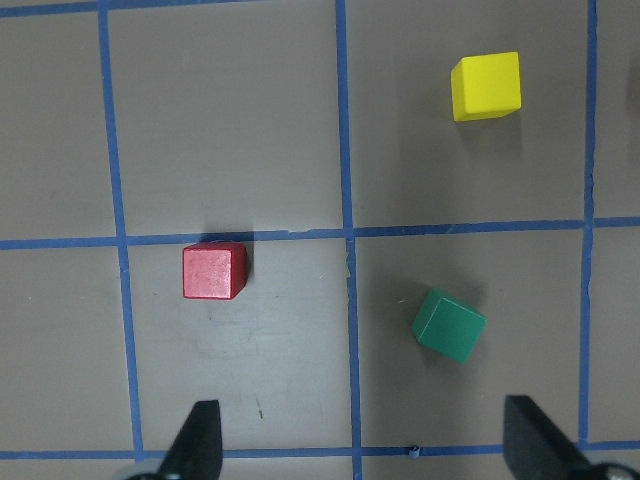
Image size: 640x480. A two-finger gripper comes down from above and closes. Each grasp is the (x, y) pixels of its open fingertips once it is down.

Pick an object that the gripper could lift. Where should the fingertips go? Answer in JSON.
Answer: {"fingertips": [[478, 135], [483, 44]]}

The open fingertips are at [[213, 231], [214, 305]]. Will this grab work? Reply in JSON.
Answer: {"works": true}

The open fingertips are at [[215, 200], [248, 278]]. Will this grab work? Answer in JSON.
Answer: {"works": false, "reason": "slips"}

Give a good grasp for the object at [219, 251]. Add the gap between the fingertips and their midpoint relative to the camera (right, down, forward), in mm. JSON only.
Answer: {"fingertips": [[213, 303], [223, 233]], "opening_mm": 72, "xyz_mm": [-105, 27, 467]}

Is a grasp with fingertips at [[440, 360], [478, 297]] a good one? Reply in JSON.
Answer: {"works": true}

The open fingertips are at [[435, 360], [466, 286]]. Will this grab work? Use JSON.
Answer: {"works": true}

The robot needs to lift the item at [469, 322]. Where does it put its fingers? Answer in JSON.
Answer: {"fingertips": [[435, 281], [452, 362]]}

